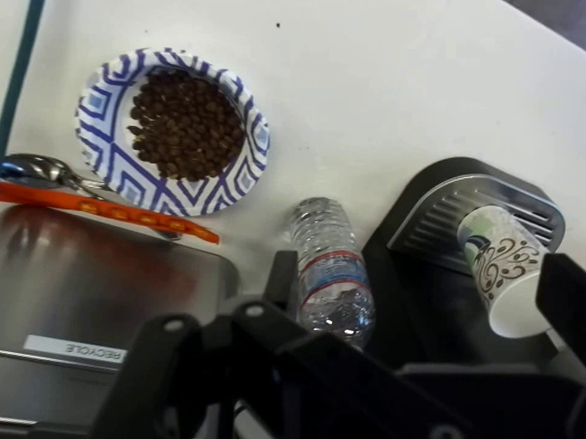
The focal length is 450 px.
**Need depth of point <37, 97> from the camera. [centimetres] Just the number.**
38.7

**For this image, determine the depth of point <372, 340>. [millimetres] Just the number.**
432

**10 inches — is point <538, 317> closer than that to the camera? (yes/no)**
No.

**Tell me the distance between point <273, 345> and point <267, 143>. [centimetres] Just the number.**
31.0

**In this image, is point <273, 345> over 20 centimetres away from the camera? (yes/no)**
No.

